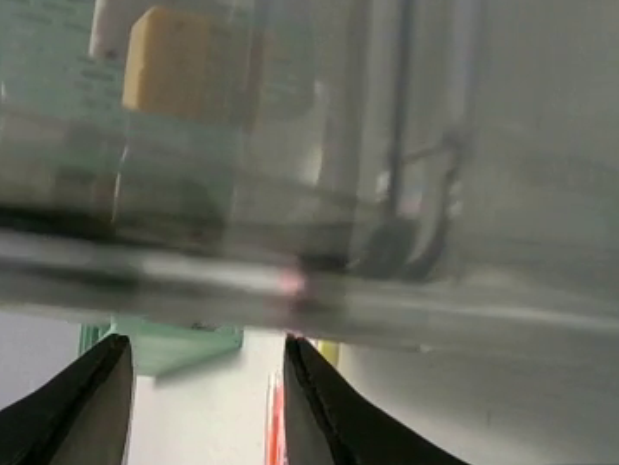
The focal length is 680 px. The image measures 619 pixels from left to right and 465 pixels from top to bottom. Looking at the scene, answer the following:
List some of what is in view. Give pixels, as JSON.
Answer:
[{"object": "small yellow block", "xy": [166, 57]}]

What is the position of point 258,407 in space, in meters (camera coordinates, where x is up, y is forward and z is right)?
(-0.108, 0.411, -0.032)

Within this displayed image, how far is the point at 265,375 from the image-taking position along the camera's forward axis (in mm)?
409

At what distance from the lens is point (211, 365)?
0.525 m

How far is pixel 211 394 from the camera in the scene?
1.681ft

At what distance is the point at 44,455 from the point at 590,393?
0.472ft

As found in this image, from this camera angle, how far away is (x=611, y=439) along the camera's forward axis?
16.9 cm

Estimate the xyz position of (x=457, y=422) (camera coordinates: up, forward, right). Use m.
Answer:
(-0.063, 0.226, 0.049)

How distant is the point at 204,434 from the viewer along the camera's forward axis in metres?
0.518

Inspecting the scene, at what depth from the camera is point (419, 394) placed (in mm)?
251

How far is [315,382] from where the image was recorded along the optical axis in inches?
4.48

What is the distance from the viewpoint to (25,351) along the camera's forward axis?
0.870 metres
